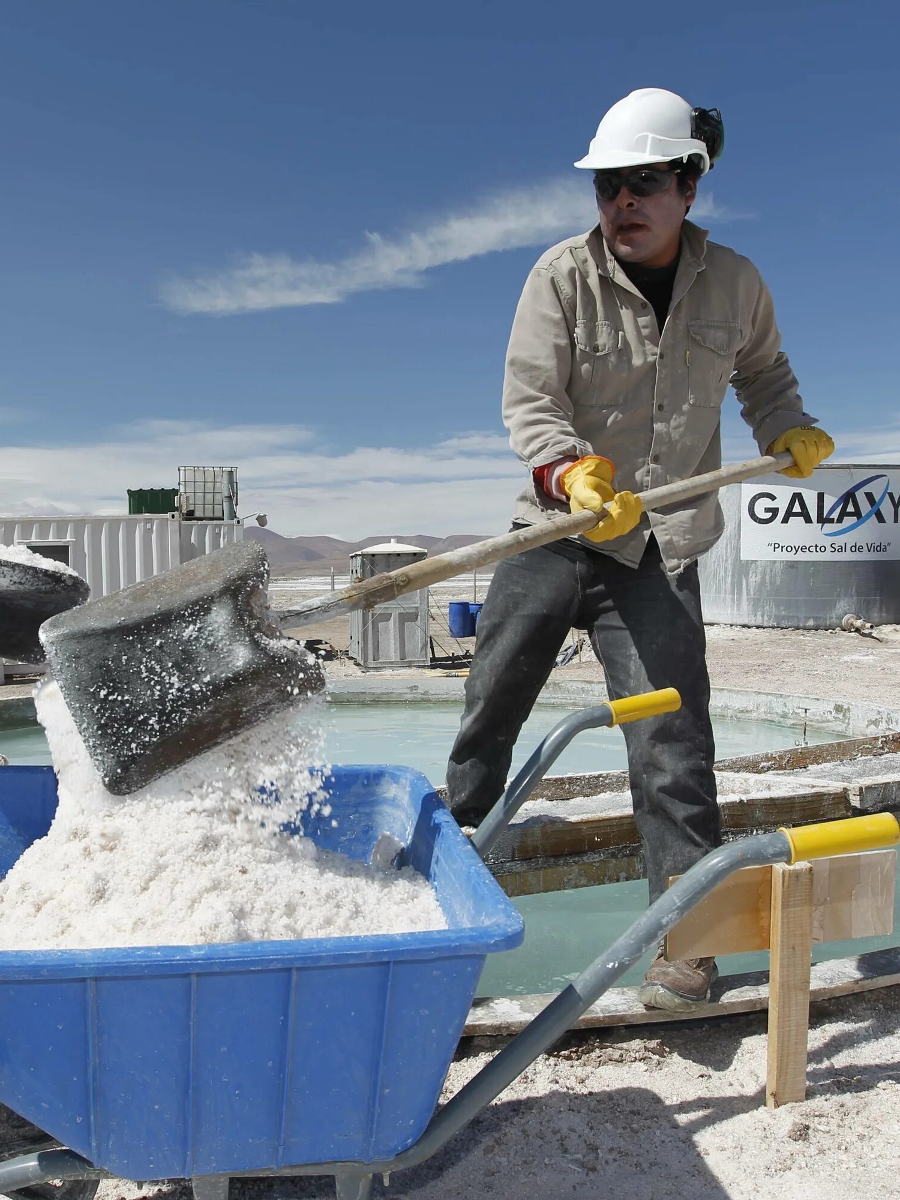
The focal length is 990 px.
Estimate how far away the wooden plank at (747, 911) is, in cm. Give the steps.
Endpoints: (667, 933), (892, 904)
Actual size ≈ 39.2 cm
Size in pixels = √((892 - 667)² + (933 - 904)²) = 227 px
Depth = focal length × actual size / size in pixels = 990 × 39.2 / 227 = 171.0 cm
